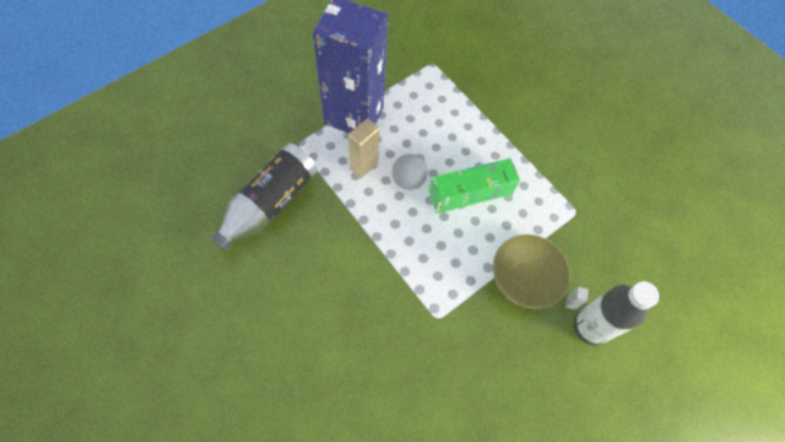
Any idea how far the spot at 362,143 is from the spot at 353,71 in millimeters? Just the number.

100

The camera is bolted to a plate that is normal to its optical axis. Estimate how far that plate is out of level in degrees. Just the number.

24

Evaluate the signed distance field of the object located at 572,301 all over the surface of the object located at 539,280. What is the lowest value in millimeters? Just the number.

9

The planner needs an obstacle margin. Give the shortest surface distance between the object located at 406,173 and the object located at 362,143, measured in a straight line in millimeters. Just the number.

30

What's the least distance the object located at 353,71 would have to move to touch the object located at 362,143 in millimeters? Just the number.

27

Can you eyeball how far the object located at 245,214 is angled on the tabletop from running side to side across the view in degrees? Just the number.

53

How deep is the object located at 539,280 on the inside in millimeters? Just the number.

30

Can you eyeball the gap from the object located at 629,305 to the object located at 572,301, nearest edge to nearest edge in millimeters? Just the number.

6

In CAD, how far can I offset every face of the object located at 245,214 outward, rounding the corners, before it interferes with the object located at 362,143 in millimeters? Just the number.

53

